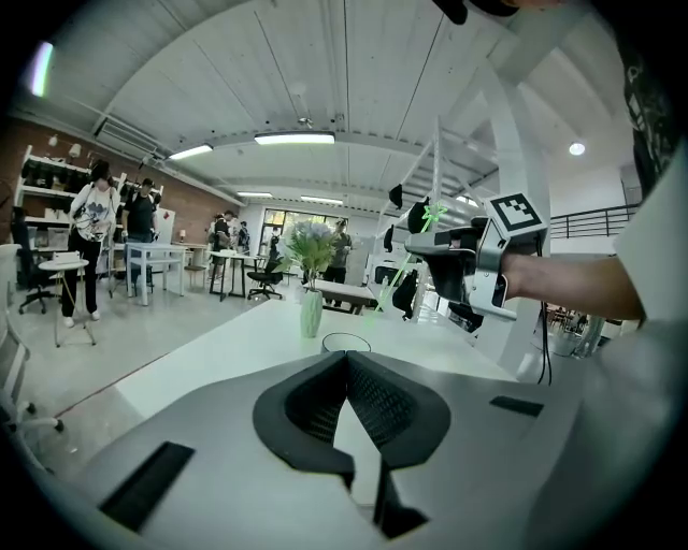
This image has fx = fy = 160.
Q: Under 1.4m from the camera, pixel (306, 139)? (Y/N)
A: N.
Q: Say how far pixel (227, 174) is from pixel (219, 316). Report lengths in m. Just the number.
A: 5.65
Q: Estimate the camera's range to pixel (262, 210). Report lengths in m. Just the number.
A: 5.69
Q: Determine the distance from pixel (306, 139) to pixel (257, 205). Report lengths in m. Just the number.
A: 4.04
Q: What's the z-distance of pixel (209, 327) from the camera? Report lengths in m. Just the number.
A: 2.05
Q: Could you check if pixel (227, 174) is closer to the camera than 3m? (Y/N)
A: N.
